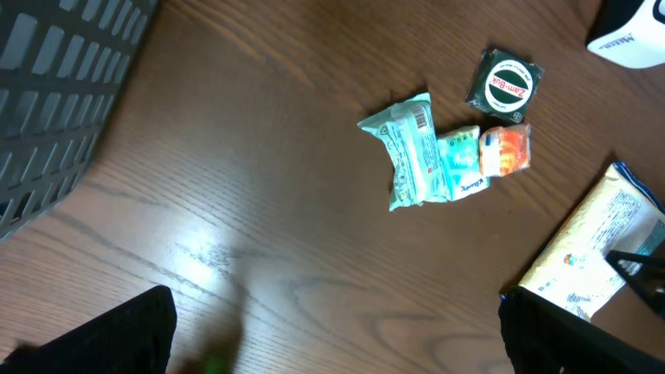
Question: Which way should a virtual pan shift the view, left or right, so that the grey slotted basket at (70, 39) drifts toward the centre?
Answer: left

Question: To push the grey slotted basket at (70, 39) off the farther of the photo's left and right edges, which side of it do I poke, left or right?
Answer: left

